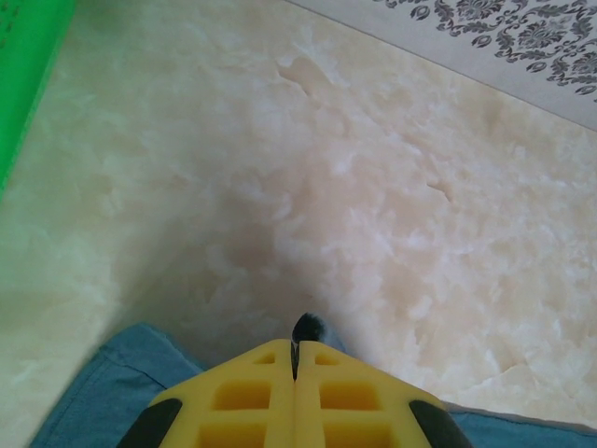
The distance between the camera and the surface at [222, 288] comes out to twenty-six centimetres.
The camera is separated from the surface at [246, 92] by twenty-eight centimetres.
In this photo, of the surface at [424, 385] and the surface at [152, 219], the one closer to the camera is the surface at [152, 219].
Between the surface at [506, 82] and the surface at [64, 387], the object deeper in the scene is the surface at [506, 82].
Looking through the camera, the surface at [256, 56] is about twenty-eight centimetres away.
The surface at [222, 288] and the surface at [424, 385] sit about nineteen centimetres from each other.
